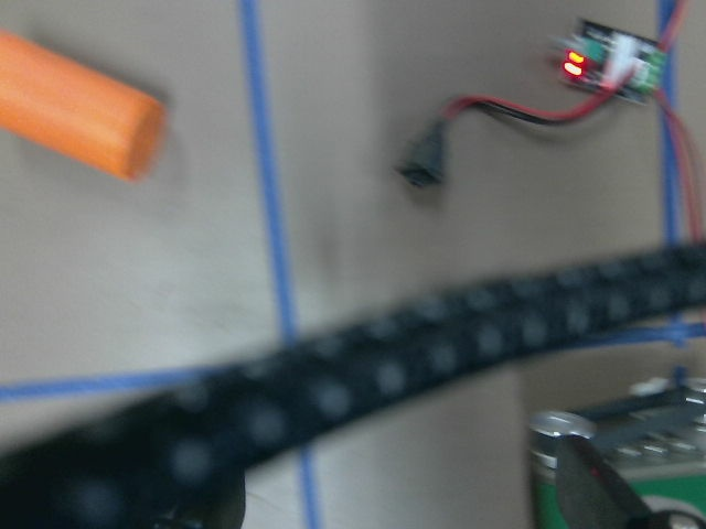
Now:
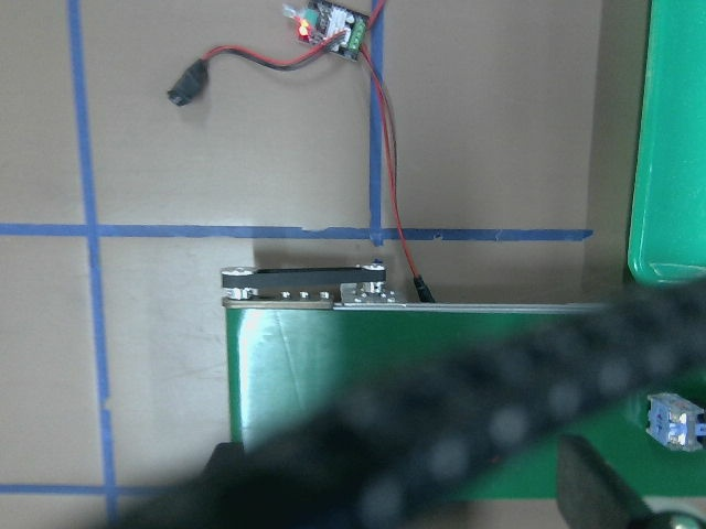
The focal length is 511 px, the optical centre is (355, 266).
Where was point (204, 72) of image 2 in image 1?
[440, 137]
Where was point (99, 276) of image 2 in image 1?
hidden
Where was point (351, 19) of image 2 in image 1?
[647, 49]
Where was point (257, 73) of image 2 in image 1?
[512, 132]
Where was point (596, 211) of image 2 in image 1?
out of view
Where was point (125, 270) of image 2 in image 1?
hidden
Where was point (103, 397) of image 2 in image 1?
out of view
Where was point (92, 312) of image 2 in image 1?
[295, 479]
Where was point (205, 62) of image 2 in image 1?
[443, 123]
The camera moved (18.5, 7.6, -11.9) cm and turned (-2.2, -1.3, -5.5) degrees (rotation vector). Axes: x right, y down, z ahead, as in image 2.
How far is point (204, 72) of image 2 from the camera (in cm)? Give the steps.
In image 1: (440, 137)
Lens distortion: small
Without the rotation = (440, 137) rotated by (2.2, 1.3, 5.5) degrees = (466, 125)
Shift in x = 466 - 204 = 262 px
Pixels from centre = 466 - 355 = 111 px
Depth = (focal length * move right - pixels from centre * move ahead) / shift = (511 * 18.5 - 111 * (-11.9)) / 262 = (9453.5 - (-1320.9)) / 262 = 10774.4 / 262 = 41.1 cm
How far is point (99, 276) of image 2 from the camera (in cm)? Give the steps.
In image 1: hidden, so can't triangulate
Estimated depth ≈ 43.7 cm
